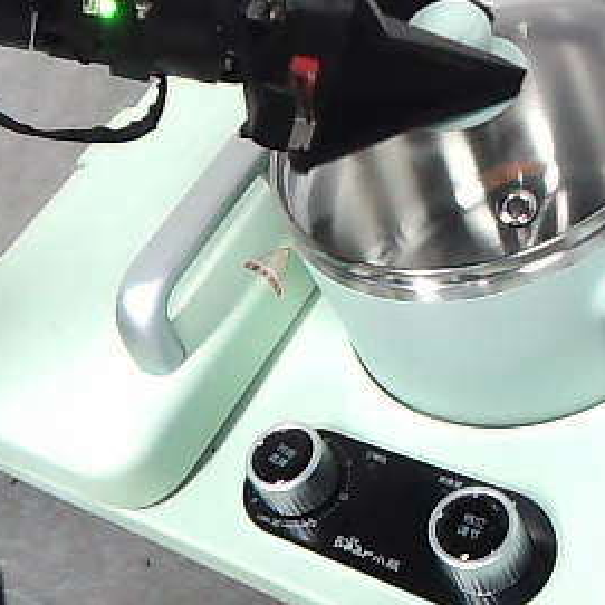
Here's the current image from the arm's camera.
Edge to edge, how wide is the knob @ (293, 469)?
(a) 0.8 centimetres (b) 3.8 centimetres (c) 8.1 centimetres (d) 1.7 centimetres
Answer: (b) 3.8 centimetres
